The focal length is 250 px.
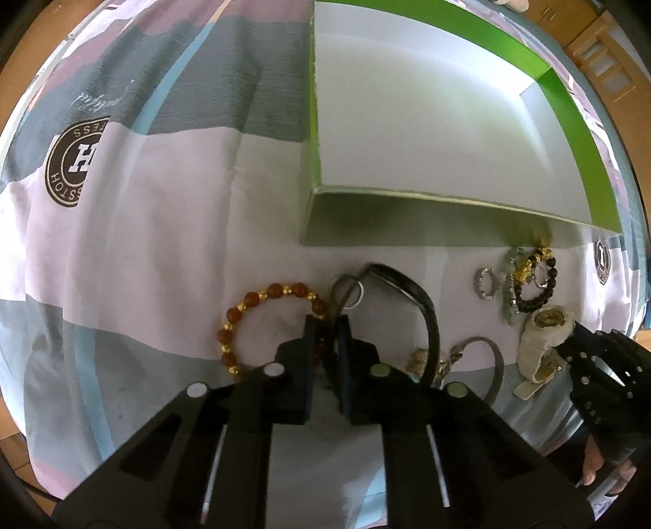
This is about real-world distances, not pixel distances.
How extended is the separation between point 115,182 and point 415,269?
0.626 feet

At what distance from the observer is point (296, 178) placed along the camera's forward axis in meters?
0.131

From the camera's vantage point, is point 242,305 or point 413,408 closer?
point 413,408

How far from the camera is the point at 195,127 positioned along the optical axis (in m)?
0.126

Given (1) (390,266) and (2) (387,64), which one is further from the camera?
(2) (387,64)

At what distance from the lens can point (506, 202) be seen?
0.153 meters

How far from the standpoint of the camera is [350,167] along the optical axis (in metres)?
0.137

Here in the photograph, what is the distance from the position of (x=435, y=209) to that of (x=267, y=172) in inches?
3.66

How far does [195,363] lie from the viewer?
4.32 inches

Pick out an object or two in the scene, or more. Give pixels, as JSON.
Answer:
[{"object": "wide black bangle", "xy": [423, 301]}]

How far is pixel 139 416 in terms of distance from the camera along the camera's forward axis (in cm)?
9.7

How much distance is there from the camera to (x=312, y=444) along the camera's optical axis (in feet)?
0.362

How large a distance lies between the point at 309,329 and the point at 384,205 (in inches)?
2.45

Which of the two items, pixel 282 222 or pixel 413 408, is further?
pixel 282 222

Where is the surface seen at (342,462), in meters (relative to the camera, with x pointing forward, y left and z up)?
(0.110, -0.010, -0.118)

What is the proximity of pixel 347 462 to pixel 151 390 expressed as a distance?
12.0 centimetres

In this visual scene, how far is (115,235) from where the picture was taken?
109 mm

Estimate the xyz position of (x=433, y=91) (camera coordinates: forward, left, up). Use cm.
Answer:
(15.8, -8.9, 13.8)
